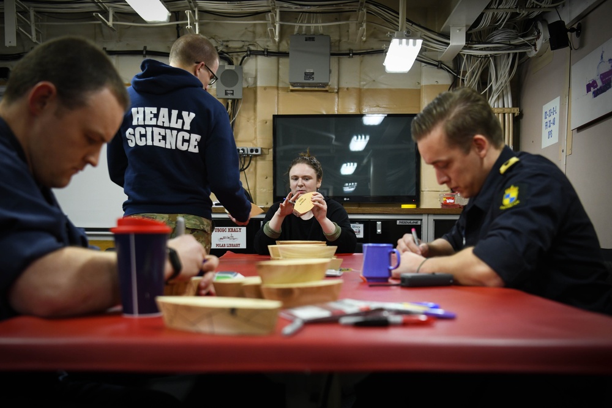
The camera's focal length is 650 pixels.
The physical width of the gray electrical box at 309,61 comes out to 1ft.
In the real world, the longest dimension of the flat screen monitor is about 4ft.
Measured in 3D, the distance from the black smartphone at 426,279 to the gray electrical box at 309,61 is 12ft.
